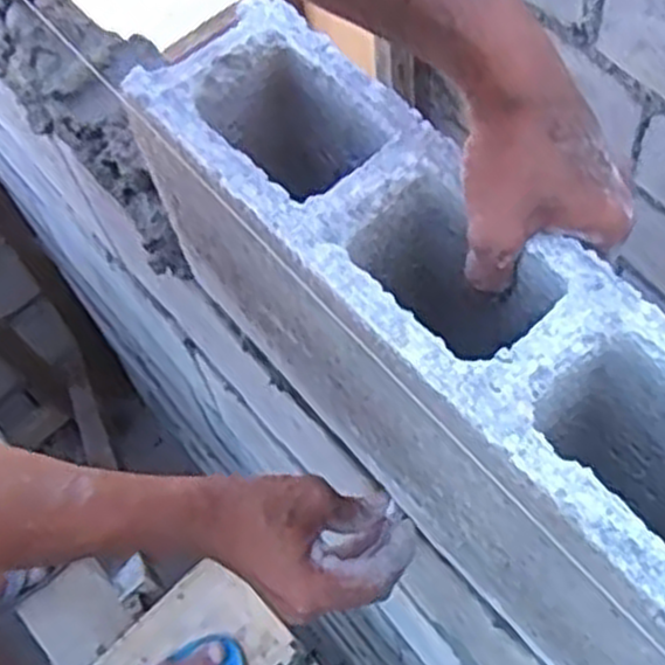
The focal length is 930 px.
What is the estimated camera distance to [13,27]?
75.3cm

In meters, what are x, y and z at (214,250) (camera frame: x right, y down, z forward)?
(-0.065, -0.046, 0.527)

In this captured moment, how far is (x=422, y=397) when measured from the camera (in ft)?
1.218

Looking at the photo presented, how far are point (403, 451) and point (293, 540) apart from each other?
94 millimetres

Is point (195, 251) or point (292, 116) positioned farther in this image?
point (195, 251)

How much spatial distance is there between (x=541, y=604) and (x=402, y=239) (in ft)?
0.611

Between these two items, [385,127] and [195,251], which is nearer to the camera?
[385,127]

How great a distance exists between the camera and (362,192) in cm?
41.6

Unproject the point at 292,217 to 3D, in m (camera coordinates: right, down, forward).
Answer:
(-0.017, -0.051, 0.414)

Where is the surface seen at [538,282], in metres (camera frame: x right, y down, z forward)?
(0.090, -0.022, 0.399)

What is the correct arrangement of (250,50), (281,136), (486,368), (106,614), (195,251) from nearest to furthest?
(486,368)
(250,50)
(281,136)
(195,251)
(106,614)

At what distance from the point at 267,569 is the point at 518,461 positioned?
7.98 inches

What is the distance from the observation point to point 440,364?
0.370 m

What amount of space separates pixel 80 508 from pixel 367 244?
192mm

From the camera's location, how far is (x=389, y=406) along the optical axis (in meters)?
0.425

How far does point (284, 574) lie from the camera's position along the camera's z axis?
0.501 meters

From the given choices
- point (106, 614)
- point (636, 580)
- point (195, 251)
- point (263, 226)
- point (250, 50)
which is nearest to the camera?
point (636, 580)

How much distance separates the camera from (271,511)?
0.516 metres

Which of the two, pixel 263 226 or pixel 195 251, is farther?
pixel 195 251

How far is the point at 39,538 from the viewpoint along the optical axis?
0.449 metres

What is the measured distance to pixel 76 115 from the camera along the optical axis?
71.5 cm

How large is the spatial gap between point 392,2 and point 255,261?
16.1 centimetres

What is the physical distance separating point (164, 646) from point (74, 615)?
138 mm
